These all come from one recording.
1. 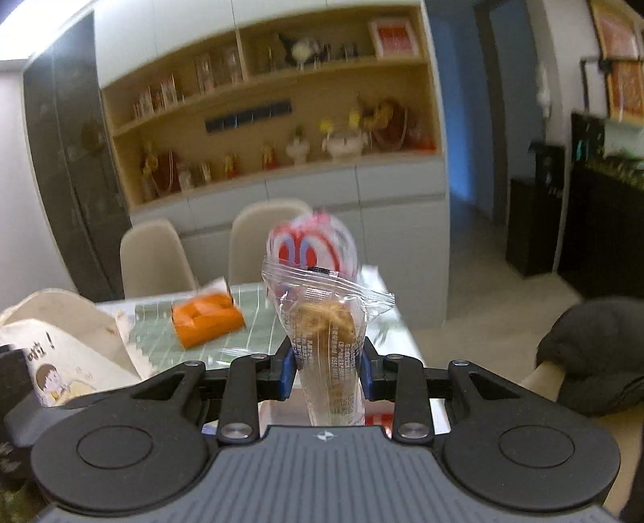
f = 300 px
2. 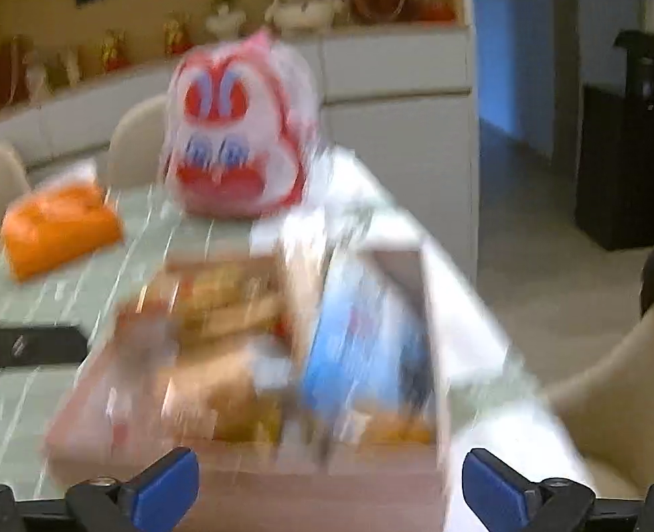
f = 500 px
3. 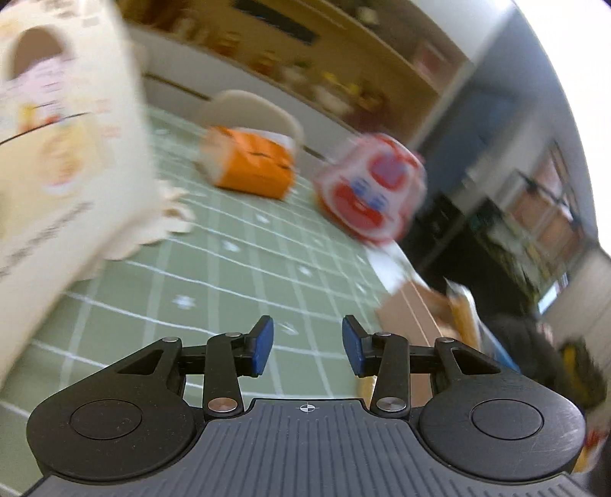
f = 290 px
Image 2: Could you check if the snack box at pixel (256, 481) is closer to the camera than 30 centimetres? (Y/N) Y
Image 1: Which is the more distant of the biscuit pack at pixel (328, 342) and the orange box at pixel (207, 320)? the orange box
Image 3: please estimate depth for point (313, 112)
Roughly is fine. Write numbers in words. one hundred nineteen centimetres
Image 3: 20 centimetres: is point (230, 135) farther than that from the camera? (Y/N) Y
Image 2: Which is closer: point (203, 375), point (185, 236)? point (203, 375)
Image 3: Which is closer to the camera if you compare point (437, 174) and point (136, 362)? point (136, 362)
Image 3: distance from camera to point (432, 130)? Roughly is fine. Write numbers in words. two hundred seventy-one centimetres
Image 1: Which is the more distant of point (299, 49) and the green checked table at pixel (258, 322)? point (299, 49)
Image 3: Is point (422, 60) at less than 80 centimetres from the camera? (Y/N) N
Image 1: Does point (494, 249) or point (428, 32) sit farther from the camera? point (494, 249)
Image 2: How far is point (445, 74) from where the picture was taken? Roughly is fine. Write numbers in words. one hundred thirty-one centimetres
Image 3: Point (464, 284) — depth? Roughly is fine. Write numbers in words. one hundred ninety-four centimetres
